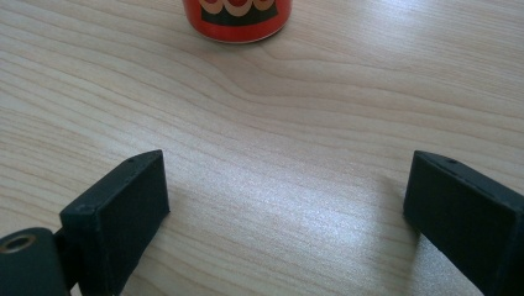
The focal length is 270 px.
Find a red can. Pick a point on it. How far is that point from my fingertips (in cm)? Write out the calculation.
Where the fingertips would meet: at (282, 163), depth ≈ 11.2 cm
Red can: at (231, 21), depth ≈ 12.4 cm
Ahead = object depth − fingertip depth = 12.4 − 11.2 = 1.2 cm
Right of the fingertips ≈ -2.3 cm
Down from the fingertips ≈ -6.5 cm
Straight-line distance = √(ahead² + right² + down²) = √(1.2² + (-2.3)² + (-6.5)²) = 7.0 cm
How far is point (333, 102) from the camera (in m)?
0.12
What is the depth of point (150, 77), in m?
0.13
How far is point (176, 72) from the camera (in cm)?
13.1
